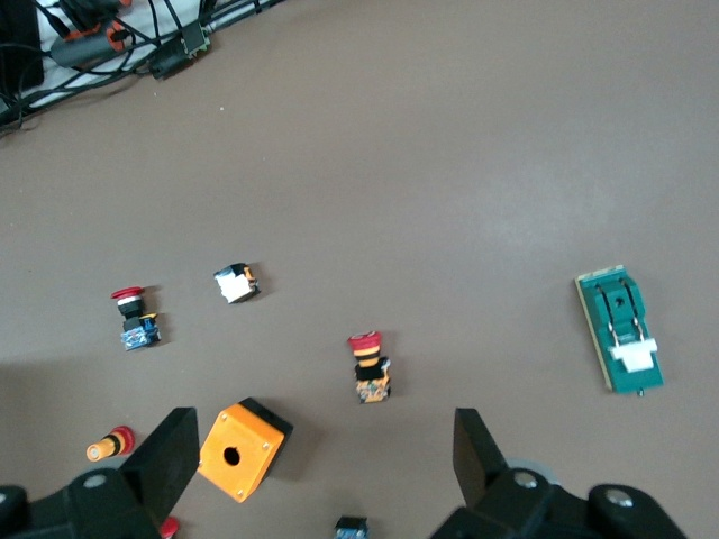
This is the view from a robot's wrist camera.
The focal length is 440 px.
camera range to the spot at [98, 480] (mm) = 107
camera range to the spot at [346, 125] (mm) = 519
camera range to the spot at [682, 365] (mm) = 433
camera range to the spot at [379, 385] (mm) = 479
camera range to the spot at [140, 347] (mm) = 583
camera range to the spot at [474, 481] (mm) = 124
